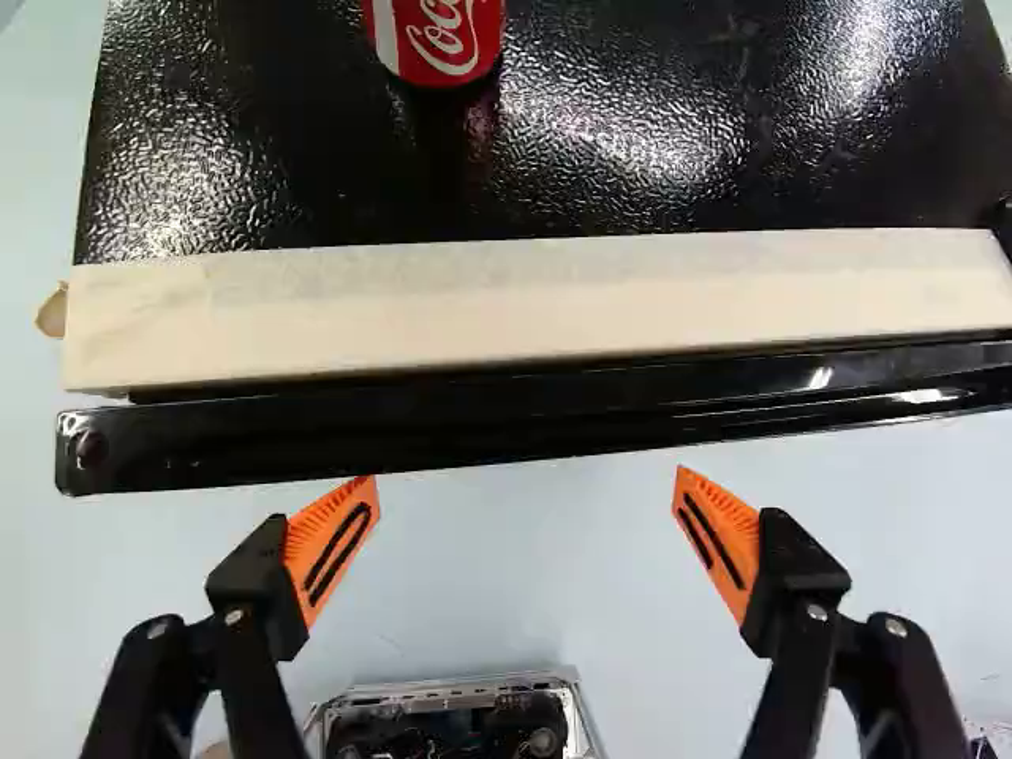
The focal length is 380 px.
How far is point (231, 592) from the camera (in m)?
0.10
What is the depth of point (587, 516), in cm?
94.1
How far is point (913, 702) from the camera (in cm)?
8.1
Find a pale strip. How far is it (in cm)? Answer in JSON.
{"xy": [269, 315], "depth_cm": 16.3}
